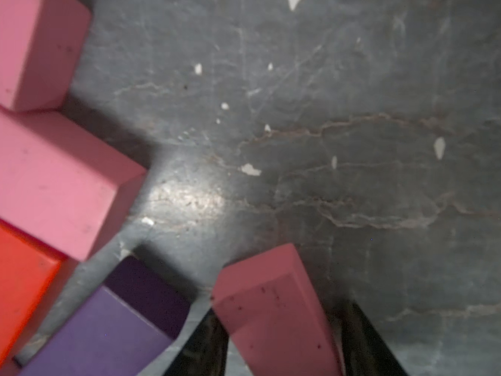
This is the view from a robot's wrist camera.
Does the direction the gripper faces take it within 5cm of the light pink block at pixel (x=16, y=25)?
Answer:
No
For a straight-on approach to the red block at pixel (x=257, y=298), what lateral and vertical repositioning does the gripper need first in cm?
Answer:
Left 1.0cm, up 2.0cm
